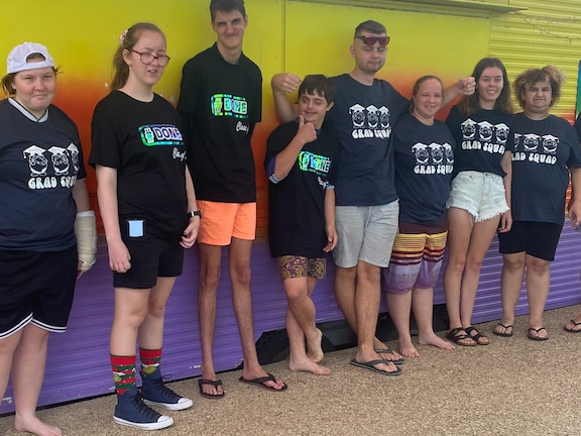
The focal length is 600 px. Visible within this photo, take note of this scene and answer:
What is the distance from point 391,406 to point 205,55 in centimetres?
214

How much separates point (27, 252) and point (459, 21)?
3.31 metres

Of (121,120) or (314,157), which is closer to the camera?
(121,120)

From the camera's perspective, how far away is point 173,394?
127 inches

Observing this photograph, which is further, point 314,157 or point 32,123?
point 314,157

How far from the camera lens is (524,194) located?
4.30 meters

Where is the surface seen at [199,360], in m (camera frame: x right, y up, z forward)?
(-0.56, -0.86, 3.65)

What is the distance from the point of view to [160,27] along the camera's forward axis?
10.6 feet

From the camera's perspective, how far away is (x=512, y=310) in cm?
455

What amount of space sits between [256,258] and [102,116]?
143 centimetres

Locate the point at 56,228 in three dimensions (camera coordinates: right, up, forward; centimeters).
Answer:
(-104, -5, 262)

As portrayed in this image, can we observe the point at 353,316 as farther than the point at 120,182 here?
Yes

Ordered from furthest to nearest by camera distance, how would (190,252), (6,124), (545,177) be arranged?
(545,177)
(190,252)
(6,124)

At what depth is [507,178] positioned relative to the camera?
4.30 m

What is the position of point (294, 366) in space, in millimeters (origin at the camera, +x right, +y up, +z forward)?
(18, -922, 3785)

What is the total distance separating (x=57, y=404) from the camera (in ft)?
10.6

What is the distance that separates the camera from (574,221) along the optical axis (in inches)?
178

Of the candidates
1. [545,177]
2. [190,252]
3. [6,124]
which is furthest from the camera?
[545,177]

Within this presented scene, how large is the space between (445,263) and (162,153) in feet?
8.35

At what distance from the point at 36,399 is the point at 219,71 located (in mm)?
1901

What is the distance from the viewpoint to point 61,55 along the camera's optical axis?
295 cm

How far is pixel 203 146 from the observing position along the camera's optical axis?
3.19m

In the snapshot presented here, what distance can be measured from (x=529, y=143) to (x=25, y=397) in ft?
11.6
